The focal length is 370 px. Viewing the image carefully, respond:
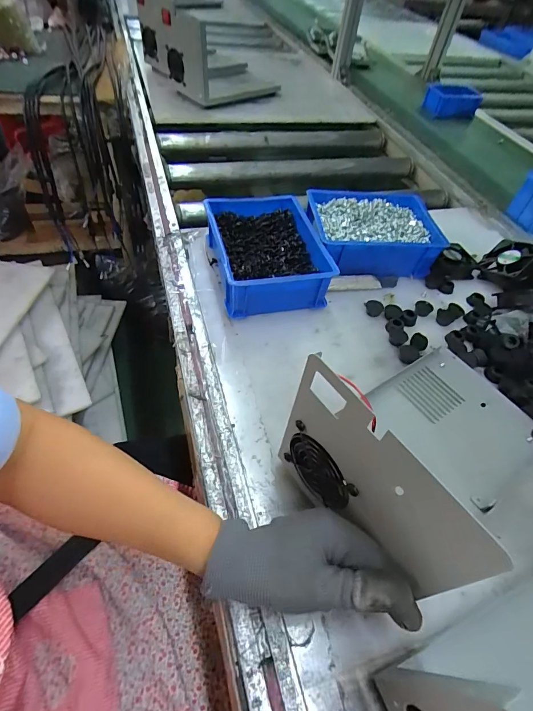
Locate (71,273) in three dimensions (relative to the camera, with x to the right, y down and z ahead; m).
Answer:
(-0.617, -0.260, 1.181)

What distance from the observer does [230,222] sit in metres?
0.555

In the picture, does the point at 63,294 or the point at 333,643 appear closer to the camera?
the point at 333,643

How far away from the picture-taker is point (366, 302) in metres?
0.538

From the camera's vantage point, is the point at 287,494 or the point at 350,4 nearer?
the point at 287,494

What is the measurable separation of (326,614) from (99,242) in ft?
4.184

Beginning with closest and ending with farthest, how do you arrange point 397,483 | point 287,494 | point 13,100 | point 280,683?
point 397,483 < point 280,683 < point 287,494 < point 13,100

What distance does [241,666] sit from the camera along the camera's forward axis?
27.6 centimetres

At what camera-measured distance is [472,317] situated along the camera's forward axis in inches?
20.92

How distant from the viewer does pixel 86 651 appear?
1.088 ft

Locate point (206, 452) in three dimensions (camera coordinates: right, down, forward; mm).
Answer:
(-60, 97, 376)

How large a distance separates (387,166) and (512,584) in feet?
2.896

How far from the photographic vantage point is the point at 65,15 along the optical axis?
5.226ft

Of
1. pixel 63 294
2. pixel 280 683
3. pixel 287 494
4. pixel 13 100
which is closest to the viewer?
pixel 280 683

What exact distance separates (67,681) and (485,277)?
713mm

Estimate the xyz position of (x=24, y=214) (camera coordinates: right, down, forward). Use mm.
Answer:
(-720, -420, 1113)

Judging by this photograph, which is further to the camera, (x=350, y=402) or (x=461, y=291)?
(x=461, y=291)

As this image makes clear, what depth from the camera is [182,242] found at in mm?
581

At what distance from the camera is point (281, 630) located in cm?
29.1

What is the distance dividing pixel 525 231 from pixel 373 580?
736 mm

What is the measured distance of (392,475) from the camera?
226 mm

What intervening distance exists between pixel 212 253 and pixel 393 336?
29.0 cm

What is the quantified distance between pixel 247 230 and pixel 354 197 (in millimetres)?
191
